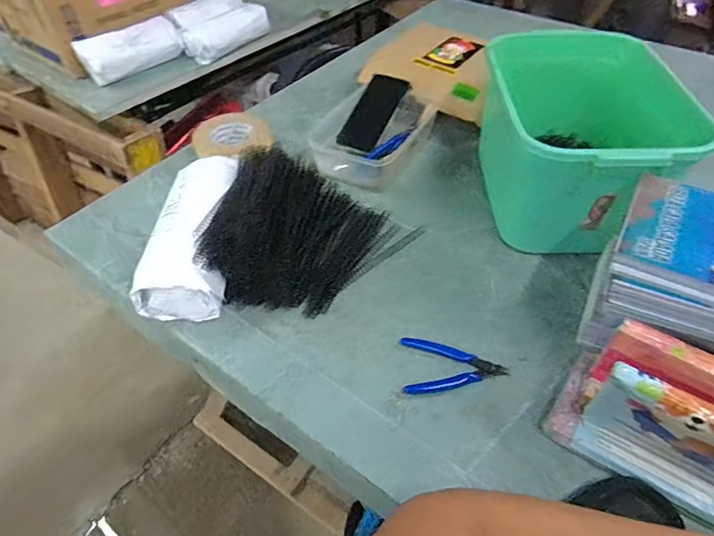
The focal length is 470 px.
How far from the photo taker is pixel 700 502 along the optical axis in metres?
0.450

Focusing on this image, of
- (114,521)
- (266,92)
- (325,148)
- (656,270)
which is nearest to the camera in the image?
(656,270)

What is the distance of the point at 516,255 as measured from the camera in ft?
2.251

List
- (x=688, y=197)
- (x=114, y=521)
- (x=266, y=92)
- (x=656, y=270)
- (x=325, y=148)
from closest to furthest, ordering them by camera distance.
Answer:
1. (x=656, y=270)
2. (x=688, y=197)
3. (x=325, y=148)
4. (x=114, y=521)
5. (x=266, y=92)

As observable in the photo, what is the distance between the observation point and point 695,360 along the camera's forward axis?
0.436 meters

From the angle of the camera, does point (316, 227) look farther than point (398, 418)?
Yes

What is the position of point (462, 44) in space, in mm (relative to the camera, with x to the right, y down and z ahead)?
(215, -453, 967)

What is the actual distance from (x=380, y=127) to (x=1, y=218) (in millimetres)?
1970

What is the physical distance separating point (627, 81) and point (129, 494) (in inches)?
59.68

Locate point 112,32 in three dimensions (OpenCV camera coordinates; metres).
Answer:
(-0.661, -0.636, 1.299)

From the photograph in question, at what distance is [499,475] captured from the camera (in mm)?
480

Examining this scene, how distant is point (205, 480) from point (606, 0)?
90.94 inches

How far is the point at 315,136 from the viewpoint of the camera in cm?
87.2

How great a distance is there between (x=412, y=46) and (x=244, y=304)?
0.663 meters

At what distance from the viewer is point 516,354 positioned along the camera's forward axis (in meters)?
0.574

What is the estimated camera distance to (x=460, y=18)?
1.452 meters

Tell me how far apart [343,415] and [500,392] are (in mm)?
182

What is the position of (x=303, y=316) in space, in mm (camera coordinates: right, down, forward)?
(-69, 63, 613)

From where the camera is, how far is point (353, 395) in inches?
21.47

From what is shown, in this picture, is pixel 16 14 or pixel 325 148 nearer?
pixel 325 148

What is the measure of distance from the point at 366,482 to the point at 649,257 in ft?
1.199

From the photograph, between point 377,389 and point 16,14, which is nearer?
point 377,389

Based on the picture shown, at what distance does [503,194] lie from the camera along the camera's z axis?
674 mm
